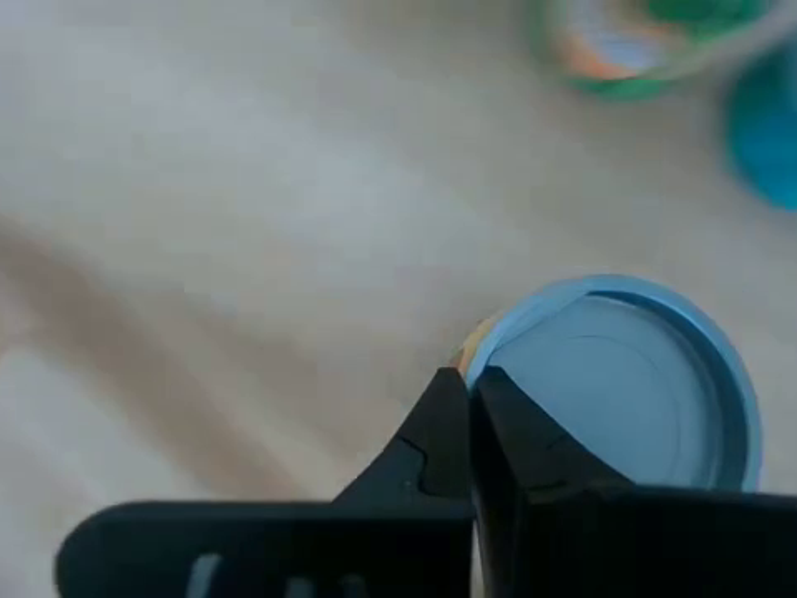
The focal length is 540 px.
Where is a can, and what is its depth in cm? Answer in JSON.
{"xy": [616, 386], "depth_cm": 11.8}
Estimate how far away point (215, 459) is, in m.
0.294
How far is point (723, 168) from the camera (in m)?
0.203
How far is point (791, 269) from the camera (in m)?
0.200
